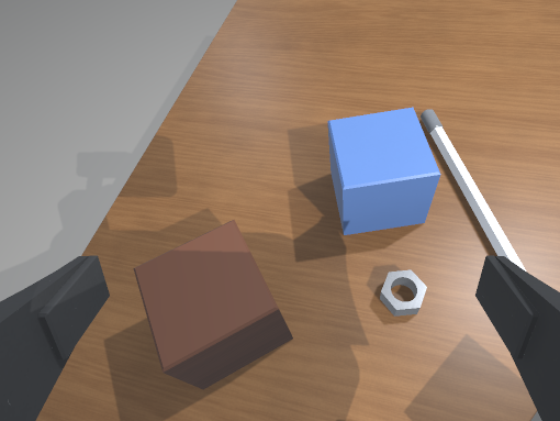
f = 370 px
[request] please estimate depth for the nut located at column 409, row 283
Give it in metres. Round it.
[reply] It's 0.15 metres away.
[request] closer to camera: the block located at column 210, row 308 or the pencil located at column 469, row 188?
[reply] The block, it seems.
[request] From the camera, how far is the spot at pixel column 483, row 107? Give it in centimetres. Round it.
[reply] Maybe 20 centimetres.
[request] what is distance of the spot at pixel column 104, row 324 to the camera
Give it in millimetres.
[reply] Estimated at 169 millimetres.
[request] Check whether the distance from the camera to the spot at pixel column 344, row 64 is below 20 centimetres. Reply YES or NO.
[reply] NO
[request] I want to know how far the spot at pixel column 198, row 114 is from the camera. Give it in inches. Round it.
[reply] Looks like 9 inches.
